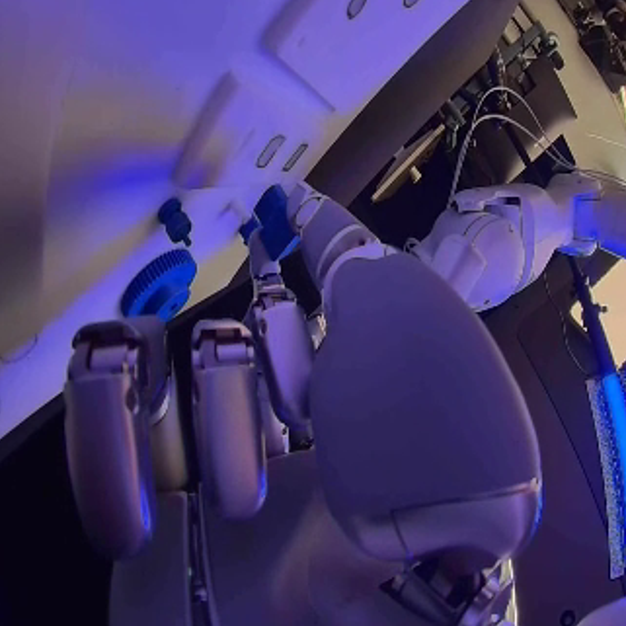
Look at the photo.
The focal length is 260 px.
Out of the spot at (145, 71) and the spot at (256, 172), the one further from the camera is the spot at (256, 172).
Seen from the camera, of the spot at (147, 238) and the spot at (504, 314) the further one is the spot at (504, 314).
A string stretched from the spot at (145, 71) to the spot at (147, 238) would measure 88 mm.
